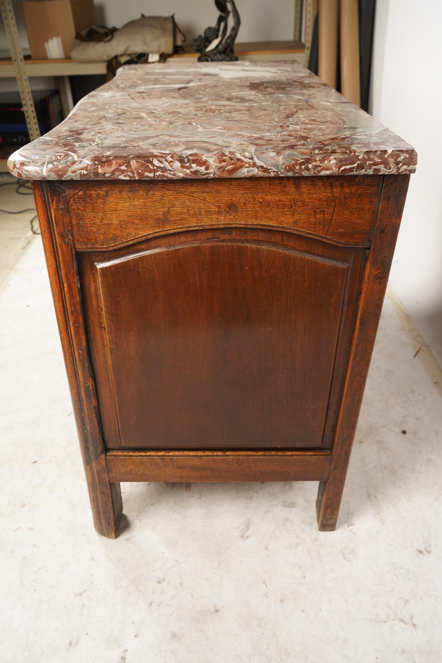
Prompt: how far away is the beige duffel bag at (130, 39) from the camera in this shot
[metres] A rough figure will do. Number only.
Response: 3.0

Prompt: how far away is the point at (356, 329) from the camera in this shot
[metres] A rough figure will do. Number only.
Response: 1.2

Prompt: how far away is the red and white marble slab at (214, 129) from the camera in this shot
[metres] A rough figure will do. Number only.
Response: 1.2

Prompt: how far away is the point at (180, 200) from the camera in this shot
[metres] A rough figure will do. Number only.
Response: 1.1

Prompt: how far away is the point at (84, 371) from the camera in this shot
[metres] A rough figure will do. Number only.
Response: 1.3

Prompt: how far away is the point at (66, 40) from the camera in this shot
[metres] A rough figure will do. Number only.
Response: 3.2

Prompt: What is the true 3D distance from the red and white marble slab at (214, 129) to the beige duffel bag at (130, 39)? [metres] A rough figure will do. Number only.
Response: 2.0

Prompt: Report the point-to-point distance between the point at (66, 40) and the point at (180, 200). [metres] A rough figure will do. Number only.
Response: 2.4

